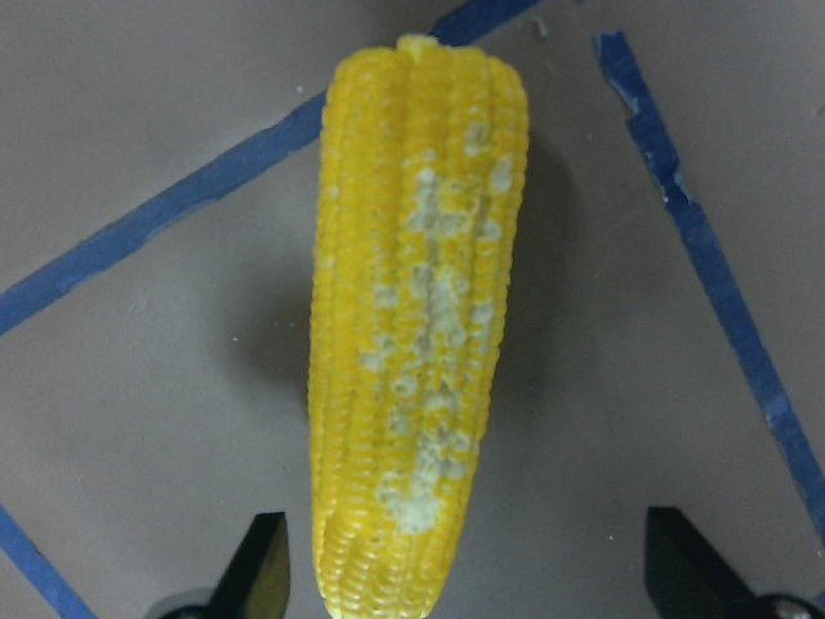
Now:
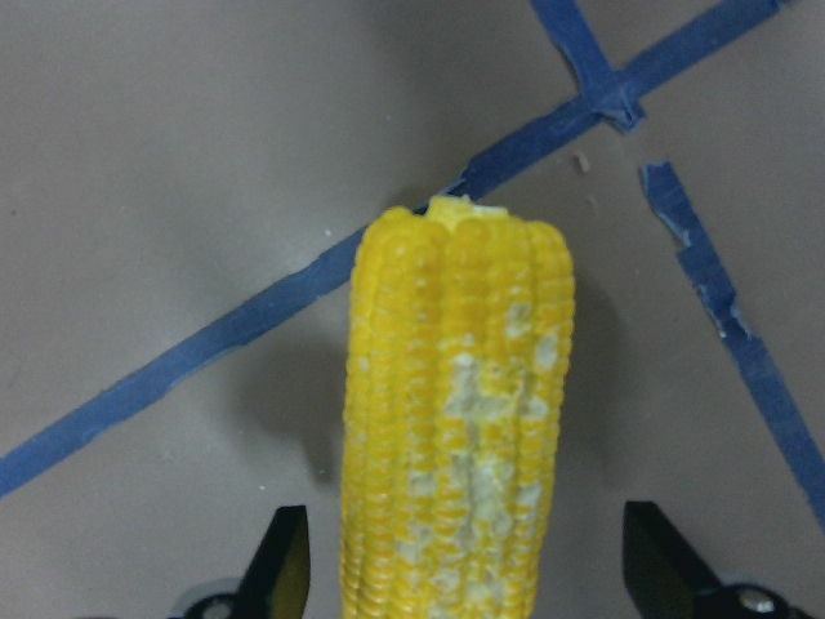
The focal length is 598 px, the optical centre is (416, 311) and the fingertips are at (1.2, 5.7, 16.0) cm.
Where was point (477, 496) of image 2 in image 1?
[435, 310]
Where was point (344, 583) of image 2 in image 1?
[312, 408]
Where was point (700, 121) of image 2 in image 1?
out of view
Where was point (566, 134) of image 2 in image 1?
[527, 1]
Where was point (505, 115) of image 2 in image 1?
out of view
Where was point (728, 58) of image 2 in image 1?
out of view
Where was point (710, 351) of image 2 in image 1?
[654, 215]
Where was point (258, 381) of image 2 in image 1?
[232, 234]
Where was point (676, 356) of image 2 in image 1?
[623, 219]
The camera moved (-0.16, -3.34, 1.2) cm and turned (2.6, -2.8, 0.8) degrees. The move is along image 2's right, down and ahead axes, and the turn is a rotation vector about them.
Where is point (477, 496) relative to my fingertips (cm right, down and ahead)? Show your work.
Match in image 1: (435, 310)
Lens distortion: small
Corrected for the turn = (435, 310) rotated by (-2.6, 2.8, -0.8) degrees = (465, 337)
Parallax in y = 337 - 496 = -159 px
Pixels from centre = 337 - 311 = 26 px
Depth = (focal length · move down - pixels from centre · move ahead) / parallax = (598 · (-3.34) - 26 · 1.2) / (-159) = (-1997.32 - 31.2) / (-159) = -2028.52 / (-159) = 12.8 cm
Right of the camera = (x - centre x) · depth / focal length = (477 - 416) · 12.8 / 598 = 1.3 cm
Down from the camera = (y - centre y) · depth / focal length = (496 - 311) · 12.8 / 598 = 4.0 cm
Offset = (right, down, depth) - fingertips = (1.3, 4.0, 12.8) - (1.2, 5.7, 16.0) = (0.1, -1.7, -3.2) cm
Between the fingers? no
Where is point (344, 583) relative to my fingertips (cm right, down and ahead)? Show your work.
Match in image 1: (312, 408)
Lens distortion: small
Corrected for the turn = (312, 408) rotated by (-2.6, 2.8, -0.8) degrees = (343, 437)
Parallax in y = 437 - 583 = -146 px
Pixels from centre = 437 - 311 = 126 px
Depth = (focal length · move down - pixels from centre · move ahead) / parallax = (598 · (-3.34) - 126 · 1.2) / (-146) = (-1997.32 - 151.2) / (-146) = -2148.52 / (-146) = 14.7 cm
Right of the camera = (x - centre x) · depth / focal length = (344 - 416) · 14.7 / 598 = -1.8 cm
Down from the camera = (y - centre y) · depth / focal length = (583 - 311) · 14.7 / 598 = 6.7 cm
Offset = (right, down, depth) - fingertips = (-1.8, 6.7, 14.7) - (1.2, 5.7, 16.0) = (-3.0, 1.0, -1.3) cm
Between the fingers? maybe
